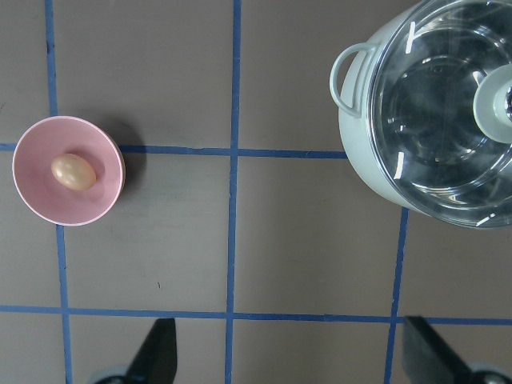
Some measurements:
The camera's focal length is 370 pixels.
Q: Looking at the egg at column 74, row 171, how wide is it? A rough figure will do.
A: approx. 57 mm
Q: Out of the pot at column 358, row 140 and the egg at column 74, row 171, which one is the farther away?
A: the egg
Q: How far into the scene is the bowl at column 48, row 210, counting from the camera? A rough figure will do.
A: approx. 465 mm
